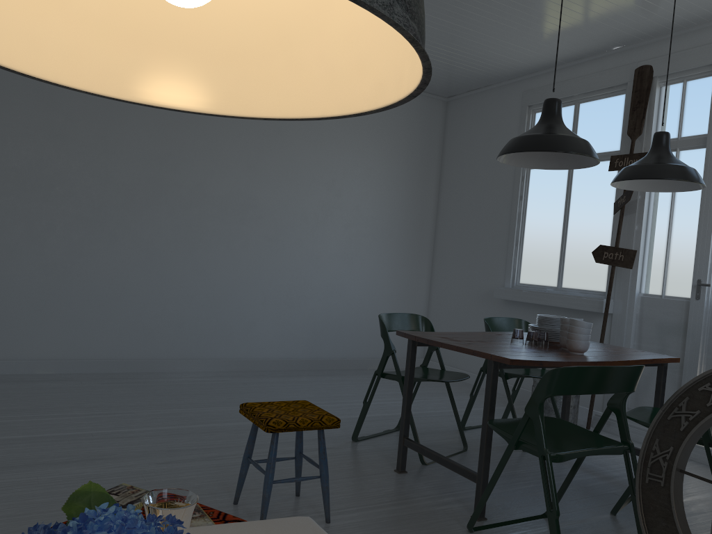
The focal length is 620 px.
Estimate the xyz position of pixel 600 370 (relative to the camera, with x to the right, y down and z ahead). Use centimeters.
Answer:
(112, 42, 282)

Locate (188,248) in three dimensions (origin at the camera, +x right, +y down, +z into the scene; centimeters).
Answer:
(-182, -32, 671)

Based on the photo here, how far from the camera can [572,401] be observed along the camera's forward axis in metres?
5.66

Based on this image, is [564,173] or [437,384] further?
[437,384]

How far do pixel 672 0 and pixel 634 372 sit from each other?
3532 millimetres

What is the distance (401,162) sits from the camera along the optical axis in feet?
26.4

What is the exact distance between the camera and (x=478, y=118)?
7.77 m

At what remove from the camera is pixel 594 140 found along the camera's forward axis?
6.30m

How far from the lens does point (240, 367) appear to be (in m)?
7.08

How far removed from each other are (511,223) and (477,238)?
0.60 meters

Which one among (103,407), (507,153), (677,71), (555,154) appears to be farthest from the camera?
(677,71)

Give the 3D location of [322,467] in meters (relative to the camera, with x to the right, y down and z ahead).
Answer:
(-0.17, 0.98, 3.20)

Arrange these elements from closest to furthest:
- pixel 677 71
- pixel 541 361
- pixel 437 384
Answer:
pixel 541 361 < pixel 677 71 < pixel 437 384

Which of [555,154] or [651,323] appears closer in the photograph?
[555,154]

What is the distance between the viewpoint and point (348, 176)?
7.65 metres

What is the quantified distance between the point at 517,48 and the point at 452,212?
238 centimetres

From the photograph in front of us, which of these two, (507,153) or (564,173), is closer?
(507,153)

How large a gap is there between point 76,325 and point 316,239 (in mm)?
2833

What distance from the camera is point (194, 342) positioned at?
22.4ft

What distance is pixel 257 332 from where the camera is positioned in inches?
283

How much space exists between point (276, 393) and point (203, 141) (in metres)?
2.83

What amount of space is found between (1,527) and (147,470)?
3.14 ft

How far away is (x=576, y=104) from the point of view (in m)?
6.51
